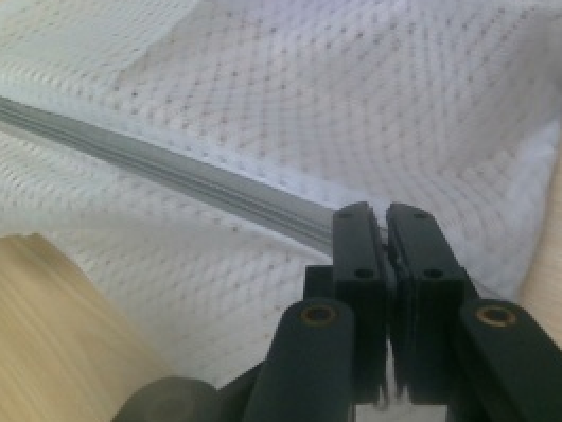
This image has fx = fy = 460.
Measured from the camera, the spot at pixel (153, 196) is 17.4cm away.
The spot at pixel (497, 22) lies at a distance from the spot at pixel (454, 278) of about 11.4cm.
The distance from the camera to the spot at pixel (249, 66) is 18.2cm.
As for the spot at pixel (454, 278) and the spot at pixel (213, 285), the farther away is the spot at pixel (213, 285).
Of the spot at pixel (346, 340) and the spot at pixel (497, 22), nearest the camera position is the spot at pixel (346, 340).
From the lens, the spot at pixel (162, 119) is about 16.5cm away.
